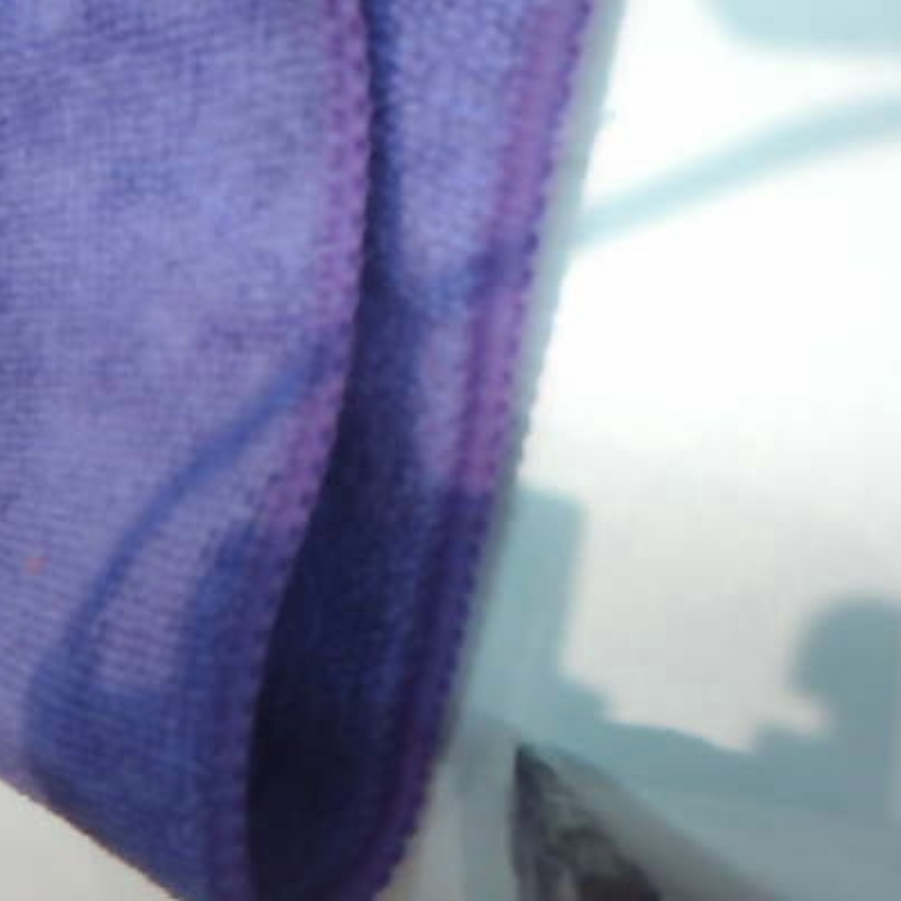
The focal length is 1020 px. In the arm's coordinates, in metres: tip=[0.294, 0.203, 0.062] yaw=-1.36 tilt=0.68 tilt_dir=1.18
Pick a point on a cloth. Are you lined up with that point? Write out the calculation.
Cloth: pixel (66, 179)
Spot straight below the gripper: (230, 749)
Offset right in the picture ≈ -0.036 m
Offset up in the picture ≈ 0.053 m
Picture right, in the arm's axes = (cos(yaw), sin(yaw)) = (cos(-1.36), sin(-1.36)) = (0.209, -0.978)
Picture up, in the arm's axes = (-sin(yaw), cos(yaw)) = (0.978, 0.209)
Move = offset right × picture right + offset up × picture up = -0.036 × (0.209, -0.978) + 0.053 × (0.978, 0.209) = (0.044, 0.046) m
Target = tip + move = (0.294, 0.203) + (0.044, 0.046) = (0.338, 0.249) m
Length of the move = √(0.044² + 0.046²) = 0.064 m
Lined up (within 0.02 m)? 0.064 ≥ 0.02, so no
